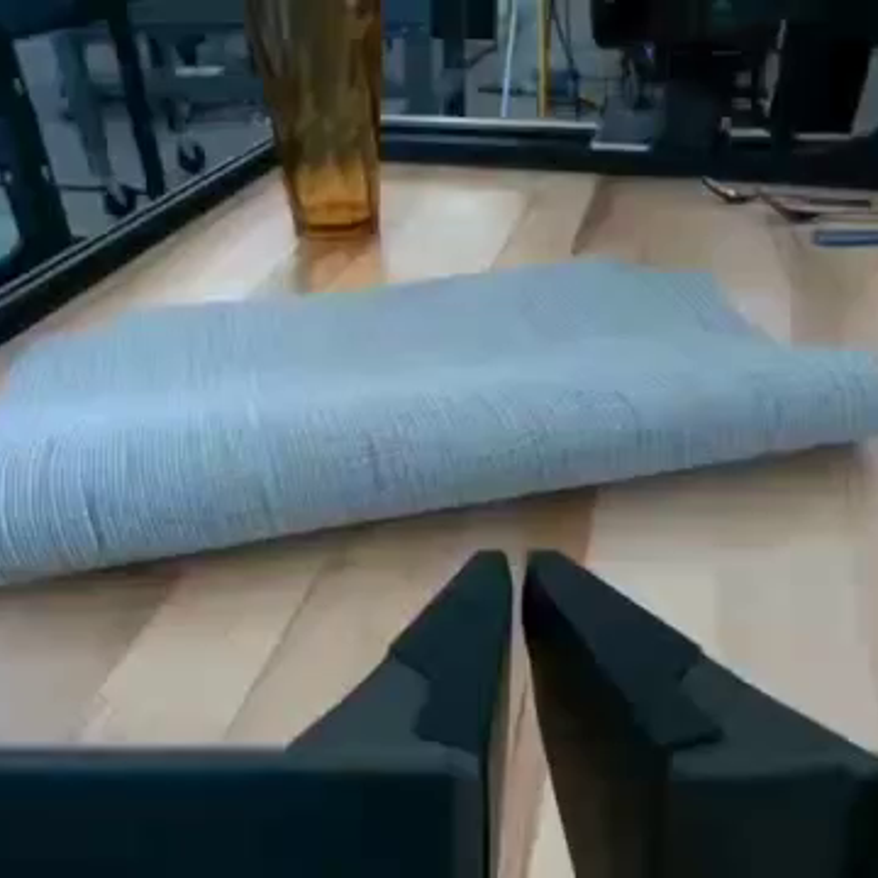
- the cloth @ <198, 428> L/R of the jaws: left
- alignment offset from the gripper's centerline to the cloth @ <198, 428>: 3.9 in left and 1.4 in down
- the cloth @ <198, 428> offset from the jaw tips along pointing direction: 6.8 in
